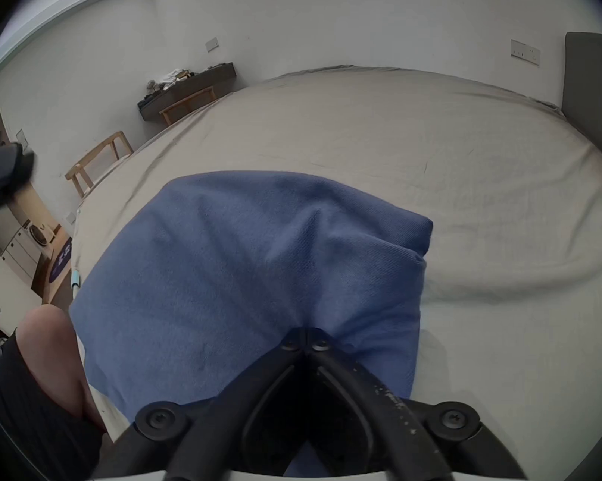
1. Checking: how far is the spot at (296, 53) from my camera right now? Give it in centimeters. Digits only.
103.6
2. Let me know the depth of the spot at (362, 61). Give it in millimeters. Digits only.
894
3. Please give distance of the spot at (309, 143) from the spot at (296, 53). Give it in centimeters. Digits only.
133.0
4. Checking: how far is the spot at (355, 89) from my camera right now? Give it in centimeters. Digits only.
50.1
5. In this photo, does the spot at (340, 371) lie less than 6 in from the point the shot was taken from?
Yes.
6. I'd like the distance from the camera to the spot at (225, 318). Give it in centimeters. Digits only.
11.1
